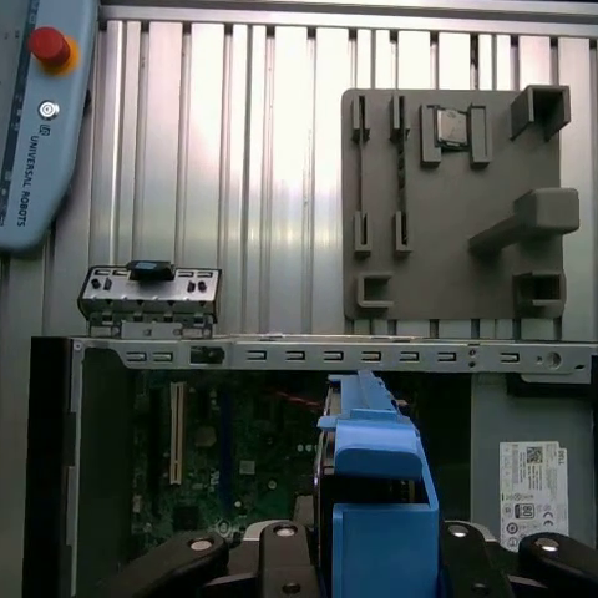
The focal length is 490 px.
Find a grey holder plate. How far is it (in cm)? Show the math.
Pixel: (439, 162)
Edges: (458, 91), (462, 318)
Apparent size = √((462 - 458)² + (318 - 91)²) = 227 px
Real size ≈ 21.4 cm
Distance = focal length · real size / apparent size = 490 · 21.4 / 227 = 46.2 cm
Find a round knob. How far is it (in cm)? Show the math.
Pixel: (49, 46)
Edges: (37, 59), (62, 34)
Apparent size = √((62 - 37)² + (59 - 34)²) = 35 px
Real size ≈ 2.9 cm
Distance = focal length · real size / apparent size = 490 · 2.9 / 35 = 40.6 cm
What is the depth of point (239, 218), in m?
0.460
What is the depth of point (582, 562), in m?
0.099
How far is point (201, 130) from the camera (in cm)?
46.3
